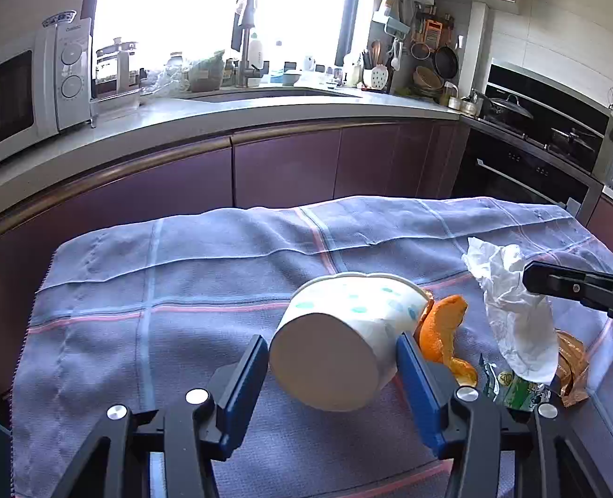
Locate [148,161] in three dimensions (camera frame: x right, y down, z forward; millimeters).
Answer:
(-281, -157, 440)

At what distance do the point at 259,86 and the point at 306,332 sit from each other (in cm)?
116.2

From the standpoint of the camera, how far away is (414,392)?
3.39 inches

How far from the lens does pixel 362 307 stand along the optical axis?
0.408 feet

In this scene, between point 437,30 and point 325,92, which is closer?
point 325,92

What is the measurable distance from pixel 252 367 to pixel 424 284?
0.211m

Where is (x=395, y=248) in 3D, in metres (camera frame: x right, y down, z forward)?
(0.093, -0.001, 0.296)

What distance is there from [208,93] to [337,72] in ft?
3.054

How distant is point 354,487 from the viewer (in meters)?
0.116

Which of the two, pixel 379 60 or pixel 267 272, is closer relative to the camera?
pixel 267 272

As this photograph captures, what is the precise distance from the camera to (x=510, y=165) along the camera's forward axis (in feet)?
4.162

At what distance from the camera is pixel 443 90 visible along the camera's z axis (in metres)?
1.678

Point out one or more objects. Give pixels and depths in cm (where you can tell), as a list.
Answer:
- dotted paper cup (351, 328): 11.0 cm
- brown packet (573, 371)

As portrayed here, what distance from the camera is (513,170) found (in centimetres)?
126.6

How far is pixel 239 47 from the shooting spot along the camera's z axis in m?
1.006

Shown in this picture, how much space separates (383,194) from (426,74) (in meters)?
1.307

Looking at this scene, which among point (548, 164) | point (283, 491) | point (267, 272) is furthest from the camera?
point (548, 164)

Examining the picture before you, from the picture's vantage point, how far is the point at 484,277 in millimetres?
173
